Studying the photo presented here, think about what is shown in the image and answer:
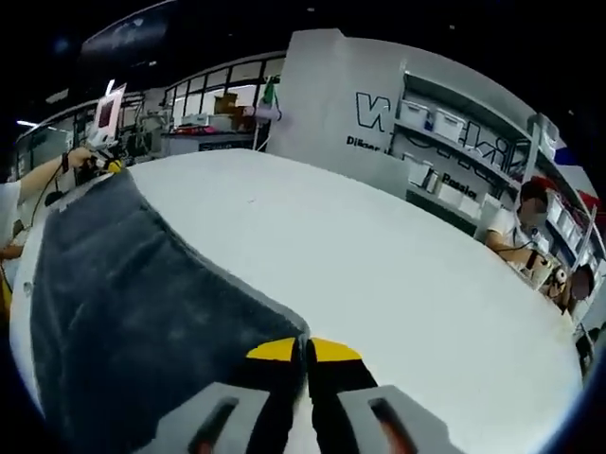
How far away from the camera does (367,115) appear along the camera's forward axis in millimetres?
2023

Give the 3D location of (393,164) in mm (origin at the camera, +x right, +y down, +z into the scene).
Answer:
(624, -562, 1222)

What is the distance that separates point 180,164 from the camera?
64.6 cm

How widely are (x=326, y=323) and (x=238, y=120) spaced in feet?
9.886

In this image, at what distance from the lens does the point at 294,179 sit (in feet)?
2.192

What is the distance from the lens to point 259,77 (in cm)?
284.3

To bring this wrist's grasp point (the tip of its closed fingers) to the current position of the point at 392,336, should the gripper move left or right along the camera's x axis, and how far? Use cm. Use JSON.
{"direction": "right", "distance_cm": 9.4}

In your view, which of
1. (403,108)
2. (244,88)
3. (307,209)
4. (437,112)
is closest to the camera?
(307,209)

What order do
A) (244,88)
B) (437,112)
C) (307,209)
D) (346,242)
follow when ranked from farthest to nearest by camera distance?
1. (244,88)
2. (437,112)
3. (307,209)
4. (346,242)

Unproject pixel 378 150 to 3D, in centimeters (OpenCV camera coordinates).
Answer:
(91.7, -116.1, 217.0)

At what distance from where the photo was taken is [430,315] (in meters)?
0.242

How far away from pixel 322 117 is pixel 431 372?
9.146 ft

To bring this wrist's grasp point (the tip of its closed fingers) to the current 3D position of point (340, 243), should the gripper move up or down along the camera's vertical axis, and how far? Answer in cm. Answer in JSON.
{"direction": "up", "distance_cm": 5.6}

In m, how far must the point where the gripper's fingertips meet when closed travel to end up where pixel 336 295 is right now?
0.125

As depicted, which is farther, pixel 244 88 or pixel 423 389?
pixel 244 88

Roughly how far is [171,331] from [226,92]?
5.036m

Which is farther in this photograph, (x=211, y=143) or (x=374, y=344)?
(x=211, y=143)

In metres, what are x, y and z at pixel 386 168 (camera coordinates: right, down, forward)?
(0.570, -0.522, 1.231)

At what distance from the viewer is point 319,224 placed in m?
0.404

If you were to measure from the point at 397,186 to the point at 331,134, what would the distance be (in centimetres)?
151.4

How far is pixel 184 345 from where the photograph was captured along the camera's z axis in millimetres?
131

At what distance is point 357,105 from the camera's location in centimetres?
201.0

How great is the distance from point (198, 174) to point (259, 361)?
25.06 inches

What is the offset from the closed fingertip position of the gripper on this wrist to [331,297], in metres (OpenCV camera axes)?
(0.023, 0.012, 0.117)

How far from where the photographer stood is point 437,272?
348 millimetres

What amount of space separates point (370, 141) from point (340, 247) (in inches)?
92.81
